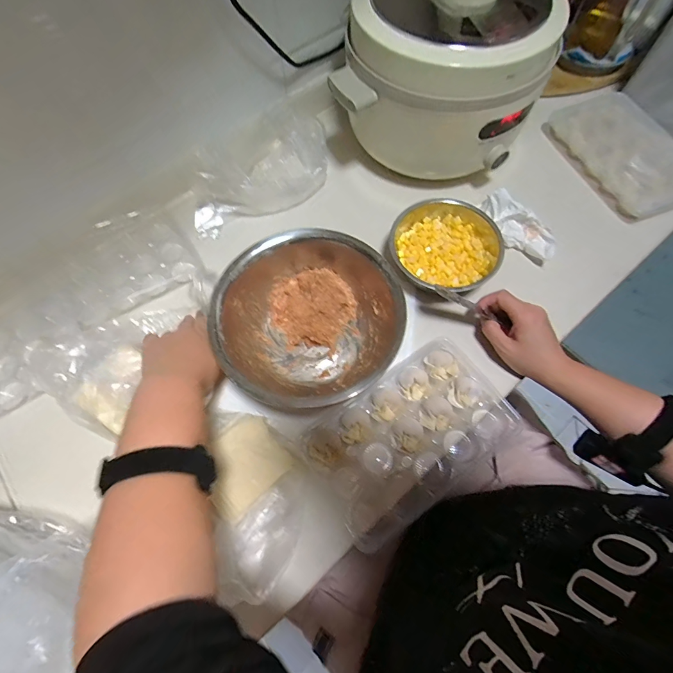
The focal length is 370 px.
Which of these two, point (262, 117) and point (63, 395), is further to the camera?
point (262, 117)

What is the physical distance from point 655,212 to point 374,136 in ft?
1.39

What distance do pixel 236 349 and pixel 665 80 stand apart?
0.68m

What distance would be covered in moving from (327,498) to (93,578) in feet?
0.77

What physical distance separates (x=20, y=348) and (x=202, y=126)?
0.38 meters

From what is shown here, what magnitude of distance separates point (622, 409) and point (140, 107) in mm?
677

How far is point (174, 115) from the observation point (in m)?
0.49

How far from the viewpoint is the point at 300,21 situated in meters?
0.49

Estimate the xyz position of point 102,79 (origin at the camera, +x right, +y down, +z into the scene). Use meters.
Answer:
(-0.285, -0.314, 0.446)

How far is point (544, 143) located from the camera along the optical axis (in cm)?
58.4

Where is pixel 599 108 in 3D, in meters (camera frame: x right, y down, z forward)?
(0.417, -0.362, 0.581)

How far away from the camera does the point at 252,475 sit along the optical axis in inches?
15.70

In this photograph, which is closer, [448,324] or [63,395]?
[63,395]

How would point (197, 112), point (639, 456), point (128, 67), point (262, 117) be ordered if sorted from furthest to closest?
point (262, 117) > point (197, 112) > point (128, 67) > point (639, 456)

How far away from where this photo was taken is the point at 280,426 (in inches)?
17.11

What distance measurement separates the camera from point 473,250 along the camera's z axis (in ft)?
1.62

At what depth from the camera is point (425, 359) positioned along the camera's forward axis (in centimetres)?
45.1

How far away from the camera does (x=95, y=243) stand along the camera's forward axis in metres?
0.52

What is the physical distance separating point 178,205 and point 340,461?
1.437 feet

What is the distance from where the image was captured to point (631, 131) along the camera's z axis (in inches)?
21.29

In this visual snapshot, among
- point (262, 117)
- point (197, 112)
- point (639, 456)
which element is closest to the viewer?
point (639, 456)

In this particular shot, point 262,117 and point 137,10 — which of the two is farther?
point 262,117

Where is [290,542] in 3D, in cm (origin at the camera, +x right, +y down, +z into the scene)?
(-4.8, 21.6, 38.3)
